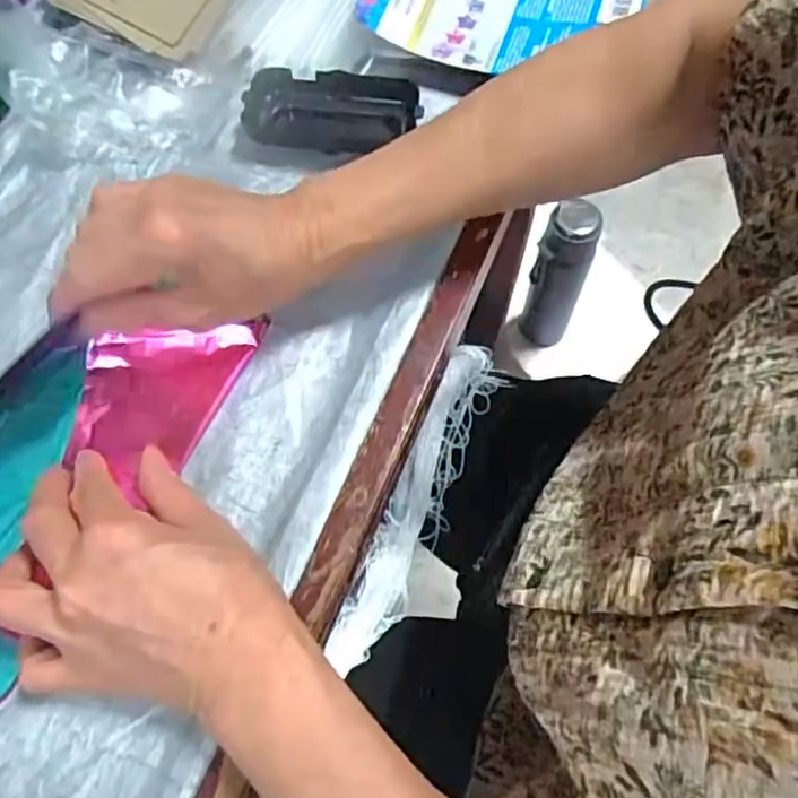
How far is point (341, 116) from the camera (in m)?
0.450
